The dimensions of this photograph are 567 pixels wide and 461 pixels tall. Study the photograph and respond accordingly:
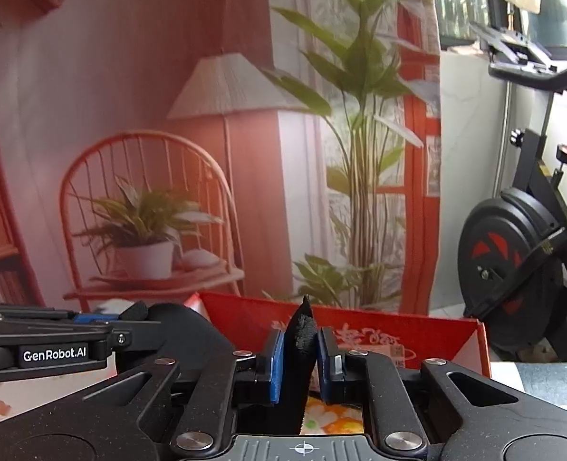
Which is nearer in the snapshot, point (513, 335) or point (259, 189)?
point (259, 189)

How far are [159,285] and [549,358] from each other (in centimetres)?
107.6

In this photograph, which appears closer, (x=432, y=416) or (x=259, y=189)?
(x=432, y=416)

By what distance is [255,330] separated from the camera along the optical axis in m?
0.380

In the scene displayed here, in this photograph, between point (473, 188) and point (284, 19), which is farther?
point (473, 188)

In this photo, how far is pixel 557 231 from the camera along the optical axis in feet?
2.222

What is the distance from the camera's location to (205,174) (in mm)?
733

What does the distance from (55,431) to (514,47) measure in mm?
1072

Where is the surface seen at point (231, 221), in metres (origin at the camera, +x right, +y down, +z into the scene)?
(-0.113, -0.020, 0.776)

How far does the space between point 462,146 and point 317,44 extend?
0.721 metres

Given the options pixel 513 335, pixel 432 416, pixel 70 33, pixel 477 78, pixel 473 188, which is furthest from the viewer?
pixel 473 188

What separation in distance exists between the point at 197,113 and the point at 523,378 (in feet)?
2.385

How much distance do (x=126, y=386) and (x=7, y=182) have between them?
85.9 cm

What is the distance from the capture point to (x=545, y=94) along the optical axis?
65.5 centimetres

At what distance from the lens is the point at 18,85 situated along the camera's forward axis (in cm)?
58.7

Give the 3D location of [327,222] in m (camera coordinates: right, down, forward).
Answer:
(0.098, -0.018, 0.798)

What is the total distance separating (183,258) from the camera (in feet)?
2.575

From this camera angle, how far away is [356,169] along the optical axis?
0.765 m

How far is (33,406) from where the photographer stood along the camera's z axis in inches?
14.63

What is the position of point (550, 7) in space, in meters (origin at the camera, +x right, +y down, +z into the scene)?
(1.001, -0.889, 0.868)

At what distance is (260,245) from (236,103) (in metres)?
0.315

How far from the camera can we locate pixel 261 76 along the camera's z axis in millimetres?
677

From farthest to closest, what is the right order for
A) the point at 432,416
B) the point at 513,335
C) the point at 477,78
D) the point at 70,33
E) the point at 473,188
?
the point at 473,188 > the point at 477,78 > the point at 513,335 > the point at 70,33 > the point at 432,416
